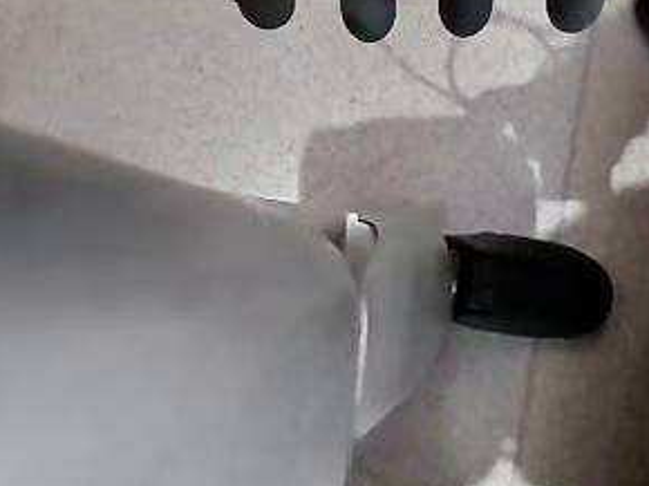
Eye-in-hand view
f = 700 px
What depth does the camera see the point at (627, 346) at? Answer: 50.5 cm
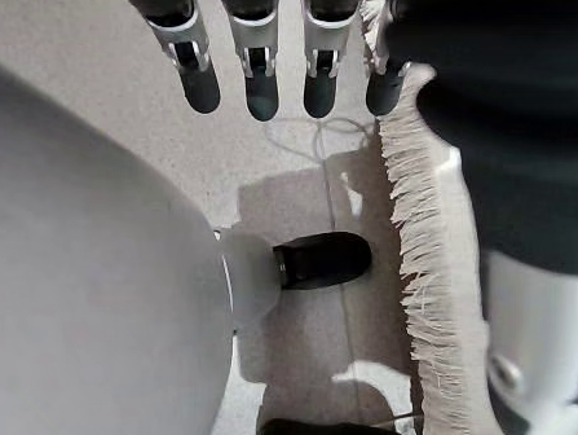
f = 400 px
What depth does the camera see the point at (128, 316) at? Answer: 10.6 cm
